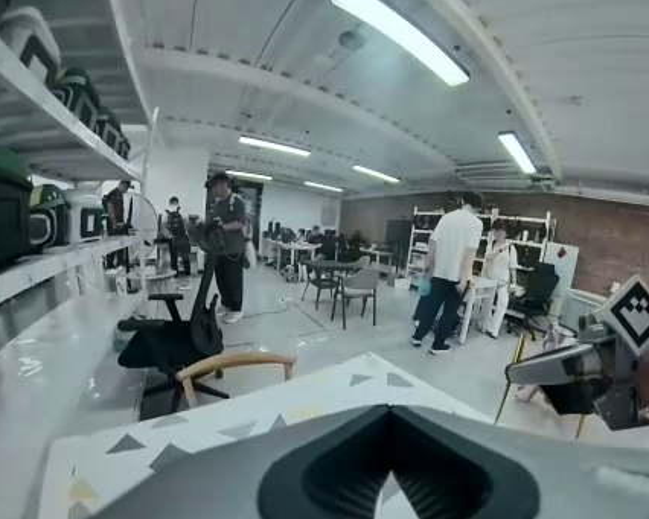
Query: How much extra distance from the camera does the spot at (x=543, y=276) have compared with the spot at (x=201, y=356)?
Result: It's 1.22 m farther away.
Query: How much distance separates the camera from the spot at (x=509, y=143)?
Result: 2.01 m or so.
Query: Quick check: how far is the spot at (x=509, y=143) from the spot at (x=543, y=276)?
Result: About 1.99 m.
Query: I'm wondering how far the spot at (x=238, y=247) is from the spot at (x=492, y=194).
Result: Somewhere around 4.57 m.
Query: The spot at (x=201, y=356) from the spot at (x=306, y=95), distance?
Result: Best guess: 2.92 m.
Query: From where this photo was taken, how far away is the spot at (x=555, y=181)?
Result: About 2.59 m from the camera.
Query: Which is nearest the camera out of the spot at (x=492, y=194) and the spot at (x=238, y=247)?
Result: the spot at (x=238, y=247)
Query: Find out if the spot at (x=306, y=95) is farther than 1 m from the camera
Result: yes
